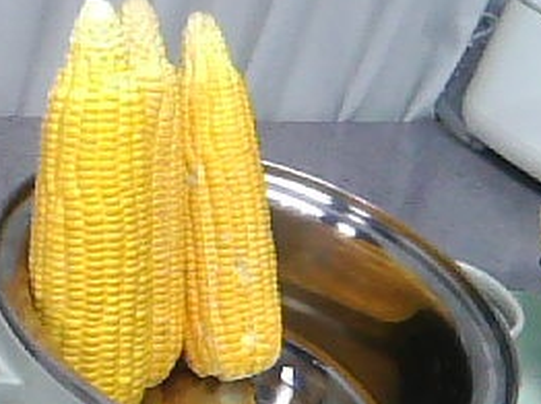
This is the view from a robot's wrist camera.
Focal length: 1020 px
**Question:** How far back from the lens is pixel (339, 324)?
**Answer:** Approx. 0.543 m

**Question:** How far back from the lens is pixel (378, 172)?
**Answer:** Approx. 0.923 m

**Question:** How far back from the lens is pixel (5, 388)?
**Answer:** Approx. 0.367 m

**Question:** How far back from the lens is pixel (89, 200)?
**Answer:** Approx. 0.412 m

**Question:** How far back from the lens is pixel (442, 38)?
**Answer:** Approx. 1.017 m

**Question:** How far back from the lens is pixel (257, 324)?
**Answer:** Approx. 0.493 m

